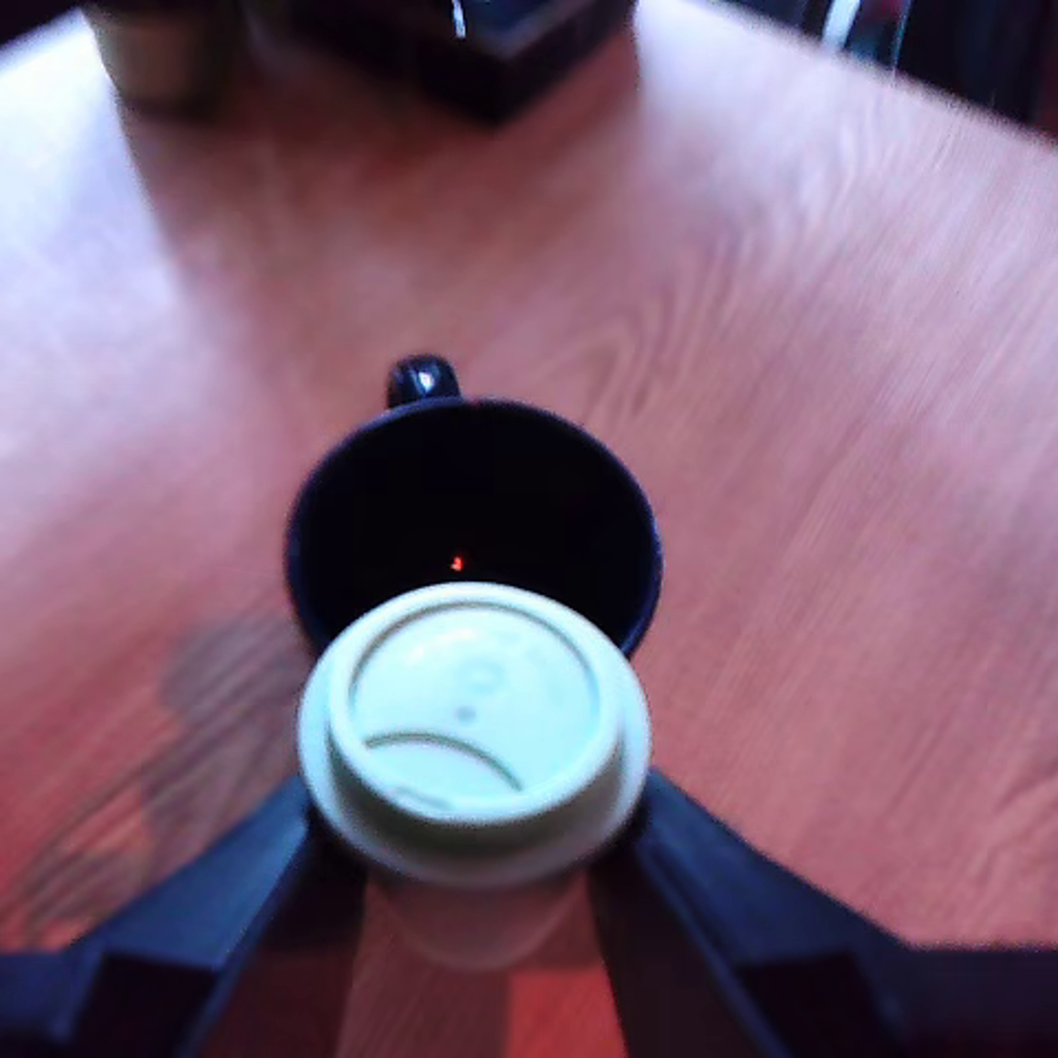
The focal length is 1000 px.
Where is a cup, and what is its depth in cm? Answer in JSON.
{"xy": [477, 532], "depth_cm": 27.9}
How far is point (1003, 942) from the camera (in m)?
0.264
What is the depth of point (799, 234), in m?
0.404
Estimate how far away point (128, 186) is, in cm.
41.7
